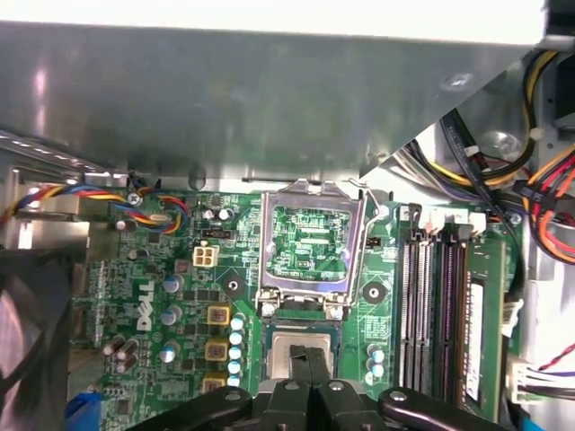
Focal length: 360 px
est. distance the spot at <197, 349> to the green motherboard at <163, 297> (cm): 3
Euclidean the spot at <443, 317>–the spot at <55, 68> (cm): 19
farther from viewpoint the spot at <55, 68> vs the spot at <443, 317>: spot at <443, 317>
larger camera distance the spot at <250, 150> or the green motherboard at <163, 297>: green motherboard at <163, 297>
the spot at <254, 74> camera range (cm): 7
